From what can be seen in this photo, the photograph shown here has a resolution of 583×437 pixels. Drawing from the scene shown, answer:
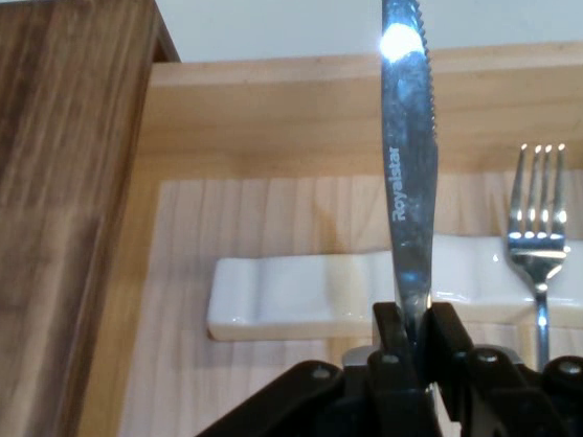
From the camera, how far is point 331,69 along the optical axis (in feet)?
1.022

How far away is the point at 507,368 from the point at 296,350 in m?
0.211

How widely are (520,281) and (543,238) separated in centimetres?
2.5

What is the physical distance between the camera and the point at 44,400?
0.226m

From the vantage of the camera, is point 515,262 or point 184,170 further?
point 184,170

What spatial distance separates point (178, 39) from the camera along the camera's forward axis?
0.503 m

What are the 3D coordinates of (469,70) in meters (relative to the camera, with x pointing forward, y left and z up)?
(0.299, -0.084, 0.070)

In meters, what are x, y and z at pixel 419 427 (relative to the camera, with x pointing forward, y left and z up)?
(0.105, -0.021, -0.035)

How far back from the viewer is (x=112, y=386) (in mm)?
341

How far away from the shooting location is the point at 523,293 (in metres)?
0.311

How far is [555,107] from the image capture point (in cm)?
31.7

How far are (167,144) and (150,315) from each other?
98 mm

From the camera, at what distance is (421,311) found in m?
0.172

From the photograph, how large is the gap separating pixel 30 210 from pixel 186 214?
0.127 metres

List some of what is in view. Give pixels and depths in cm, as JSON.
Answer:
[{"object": "knife", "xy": [410, 167], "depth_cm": 17.1}]

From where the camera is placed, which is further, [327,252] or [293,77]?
[327,252]

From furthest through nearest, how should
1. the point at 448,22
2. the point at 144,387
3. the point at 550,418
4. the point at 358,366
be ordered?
the point at 448,22
the point at 144,387
the point at 358,366
the point at 550,418

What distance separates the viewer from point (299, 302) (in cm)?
32.8
